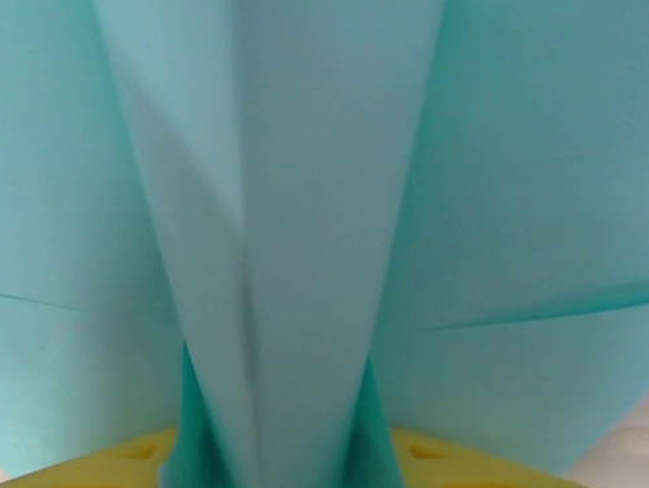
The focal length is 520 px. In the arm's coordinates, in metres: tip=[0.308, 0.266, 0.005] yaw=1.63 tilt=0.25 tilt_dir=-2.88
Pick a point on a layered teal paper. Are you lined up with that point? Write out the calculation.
Layered teal paper: at (260, 67)
Spot straight below the gripper: (283, 449)
Offset right in the image ≈ -0.002 m
Offset up in the image ≈ 0.063 m
Image right, in the arm's axes = (cos(yaw), sin(yaw)) = (cos(1.63), sin(1.63)) = (-0.059, 0.998)
Image up, in the arm's axes = (-sin(yaw), cos(yaw)) = (-0.998, -0.059)
Move = offset right × image right + offset up × image up = -0.002 × (-0.059, 0.998) + 0.063 × (-0.998, -0.059) = (-0.063, -0.006) m
Target = tip + move = (0.308, 0.266) + (-0.063, -0.006) = (0.245, 0.260) m
Length of the move = √((-0.063)² + (-0.006)²) = 0.063 m
Lined up (within 0.02 m)? 0.063 ≥ 0.02, so no
